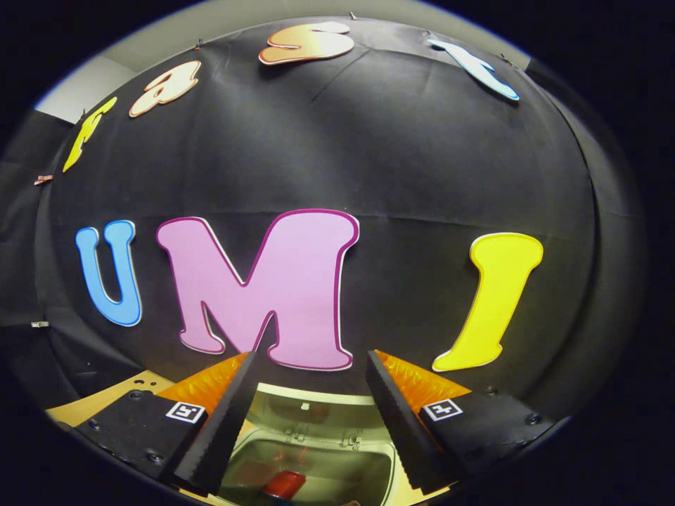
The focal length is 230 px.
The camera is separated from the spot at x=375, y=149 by 28 centimetres.
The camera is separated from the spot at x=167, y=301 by 34 centimetres.
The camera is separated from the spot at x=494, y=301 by 30 centimetres.
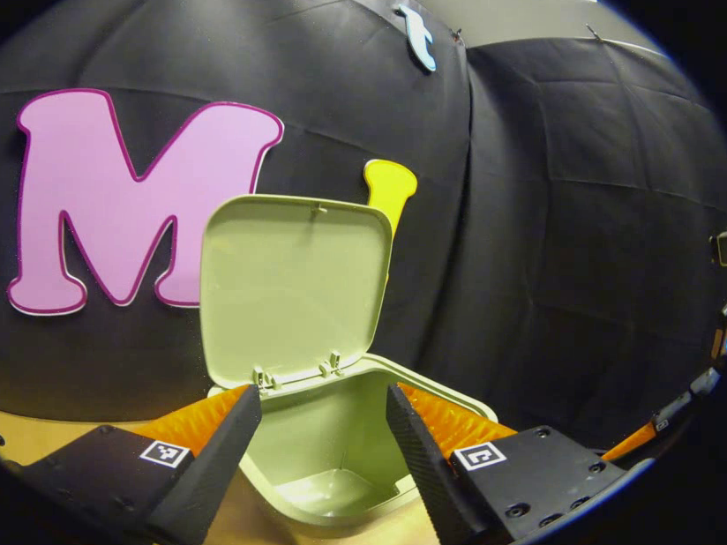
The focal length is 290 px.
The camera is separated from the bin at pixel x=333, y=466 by 40 centimetres.
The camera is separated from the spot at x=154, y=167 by 23 centimetres.
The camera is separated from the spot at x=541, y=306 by 72 centimetres.
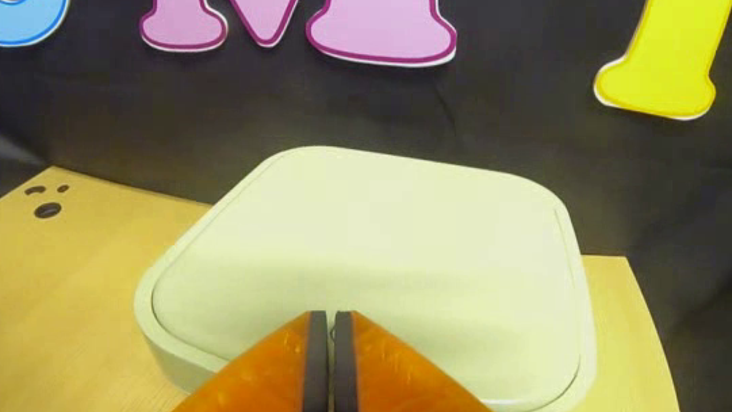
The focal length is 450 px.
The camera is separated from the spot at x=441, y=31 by 38 centimetres.
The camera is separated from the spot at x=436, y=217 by 25 centimetres.
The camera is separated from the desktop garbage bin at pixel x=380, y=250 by 22 centimetres.
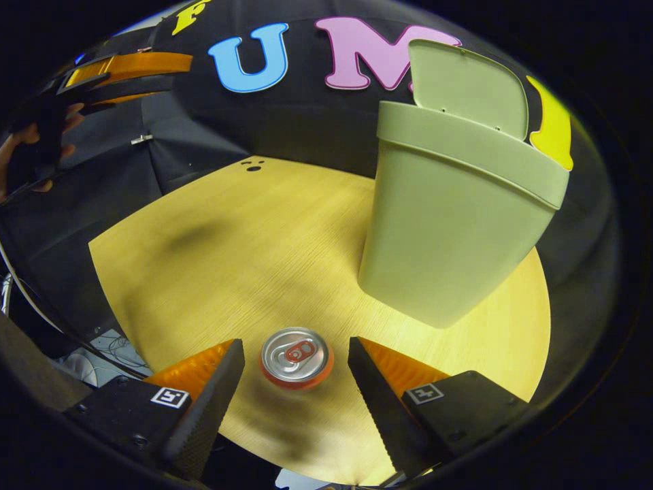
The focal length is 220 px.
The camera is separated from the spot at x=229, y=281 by 31 centimetres.
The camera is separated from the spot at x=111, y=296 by 24 centimetres.
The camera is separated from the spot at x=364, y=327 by 27 centimetres.
